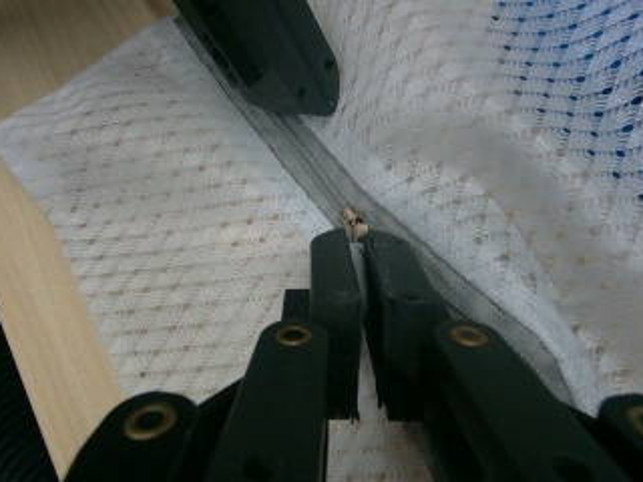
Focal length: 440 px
What's the distance from my viewpoint to the spot at pixel [551, 39]? Use cm. Answer in a sentence. The z-distance from the camera to the spot at pixel [551, 39] is 12.0 cm.
Give me the depth of the slider near [352, 223]. Use cm. Answer in a sentence. The distance from the camera to the slider near [352, 223] is 10.0 cm.
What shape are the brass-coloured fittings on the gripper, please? Round, like rings
Which is further into the scene, the spot at pixel [639, 153] or the spot at pixel [133, 221]? Answer in a sentence. Comparing the spot at pixel [639, 153] with the spot at pixel [133, 221], the object at greater depth is the spot at pixel [133, 221].
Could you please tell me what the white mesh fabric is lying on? The white mesh fabric is lying on a light wooden surface.
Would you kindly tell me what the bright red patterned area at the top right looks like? It's actually blue, with a mesh pattern.
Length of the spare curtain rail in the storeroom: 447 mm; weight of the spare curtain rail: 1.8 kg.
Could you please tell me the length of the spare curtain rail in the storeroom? The spare curtain rail in the storeroom is 447 mm long.
Along the viewing direction, how far away is the spot at pixel [451, 346]? Use cm. Answer in a sentence. The estimated depth of the spot at pixel [451, 346] from the camera is 6.5 cm.
